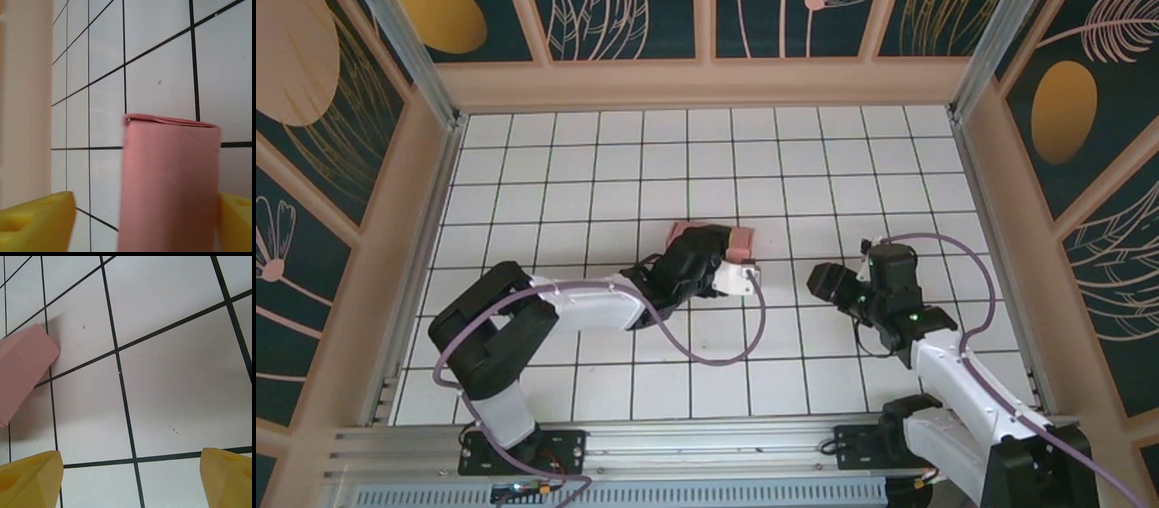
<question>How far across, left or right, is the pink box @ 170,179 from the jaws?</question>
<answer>0.4 in right</answer>
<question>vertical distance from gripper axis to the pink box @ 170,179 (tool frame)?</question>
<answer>0.6 in up</answer>
